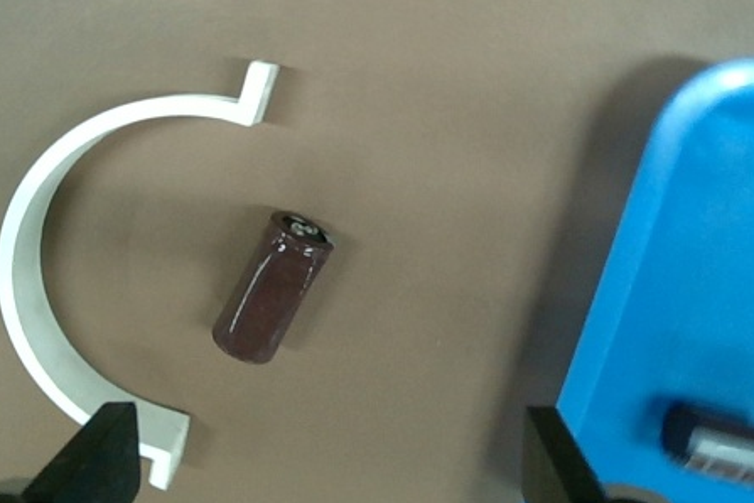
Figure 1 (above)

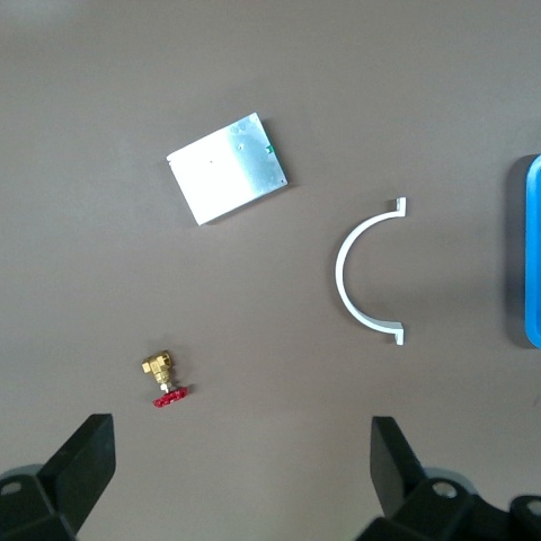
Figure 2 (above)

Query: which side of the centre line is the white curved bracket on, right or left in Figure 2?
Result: right
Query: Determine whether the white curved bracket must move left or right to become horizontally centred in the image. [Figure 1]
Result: right
